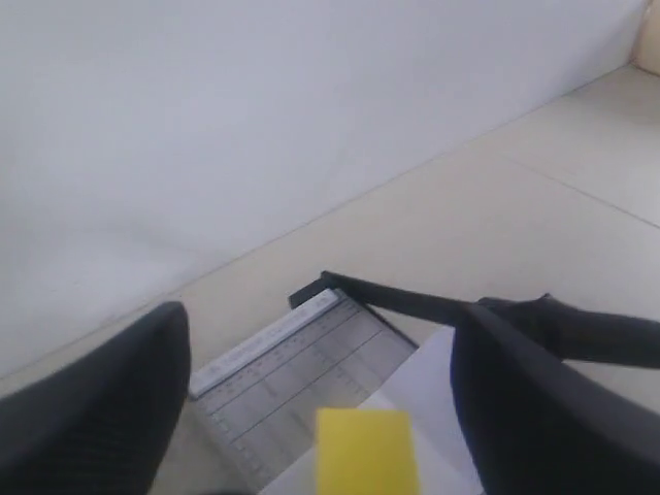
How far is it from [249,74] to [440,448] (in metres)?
0.358

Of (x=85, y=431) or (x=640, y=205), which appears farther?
(x=640, y=205)

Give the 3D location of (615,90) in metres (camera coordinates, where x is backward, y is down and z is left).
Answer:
(-0.965, -0.259, -0.562)

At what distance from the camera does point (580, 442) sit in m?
0.068

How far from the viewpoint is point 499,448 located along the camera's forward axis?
95 mm

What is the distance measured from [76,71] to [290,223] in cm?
30.6

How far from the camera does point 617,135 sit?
826 millimetres

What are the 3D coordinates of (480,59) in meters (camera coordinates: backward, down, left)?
(-0.696, -0.231, -0.219)

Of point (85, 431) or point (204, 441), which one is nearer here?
point (85, 431)

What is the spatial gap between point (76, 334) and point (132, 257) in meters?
0.095

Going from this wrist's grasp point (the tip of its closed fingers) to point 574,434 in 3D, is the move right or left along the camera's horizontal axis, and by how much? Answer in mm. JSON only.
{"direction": "right", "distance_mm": 35}

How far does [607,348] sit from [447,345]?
0.517ft

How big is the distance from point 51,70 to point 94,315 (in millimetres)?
247

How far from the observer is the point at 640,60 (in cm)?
100.9

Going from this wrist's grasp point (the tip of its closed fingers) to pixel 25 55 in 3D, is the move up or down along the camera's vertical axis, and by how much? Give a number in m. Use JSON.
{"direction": "up", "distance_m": 0.144}

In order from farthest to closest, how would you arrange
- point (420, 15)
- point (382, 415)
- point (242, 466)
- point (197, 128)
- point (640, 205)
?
1. point (640, 205)
2. point (420, 15)
3. point (197, 128)
4. point (242, 466)
5. point (382, 415)

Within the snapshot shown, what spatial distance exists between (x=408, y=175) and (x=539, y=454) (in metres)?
0.676

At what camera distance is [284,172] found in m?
0.565

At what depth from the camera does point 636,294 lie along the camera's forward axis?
1.801 ft

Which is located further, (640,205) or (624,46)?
(624,46)

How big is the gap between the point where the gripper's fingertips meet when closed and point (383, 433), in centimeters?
23.4

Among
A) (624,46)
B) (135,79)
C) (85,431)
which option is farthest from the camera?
(624,46)

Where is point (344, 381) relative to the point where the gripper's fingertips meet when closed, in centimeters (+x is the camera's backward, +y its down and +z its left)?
(-30.4, 10.5, -1.9)

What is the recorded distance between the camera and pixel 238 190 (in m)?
0.536

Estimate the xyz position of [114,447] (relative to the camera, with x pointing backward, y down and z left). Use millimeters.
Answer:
(-80, 35, 33)

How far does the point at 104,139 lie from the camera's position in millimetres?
412

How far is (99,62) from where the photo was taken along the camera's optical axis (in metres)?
0.375
